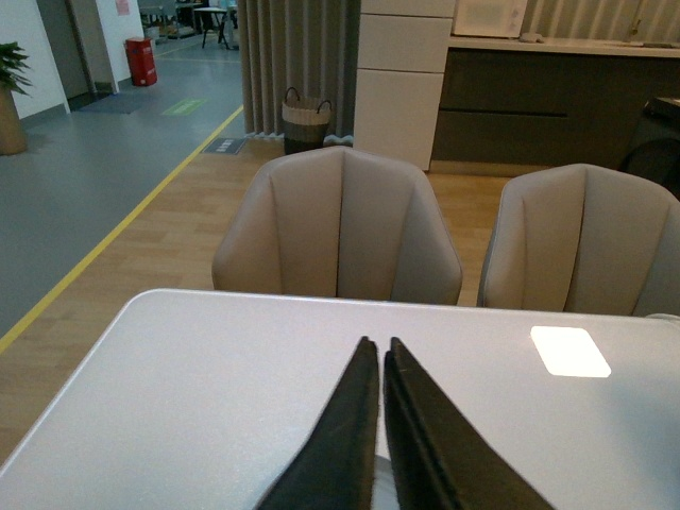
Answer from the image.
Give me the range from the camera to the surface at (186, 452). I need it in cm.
48.1 centimeters

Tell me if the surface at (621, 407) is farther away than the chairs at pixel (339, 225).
No

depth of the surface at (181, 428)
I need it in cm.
50.9 centimeters

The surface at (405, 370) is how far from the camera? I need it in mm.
84 millimeters

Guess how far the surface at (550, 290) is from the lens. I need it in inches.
33.0 inches

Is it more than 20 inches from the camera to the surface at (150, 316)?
Yes

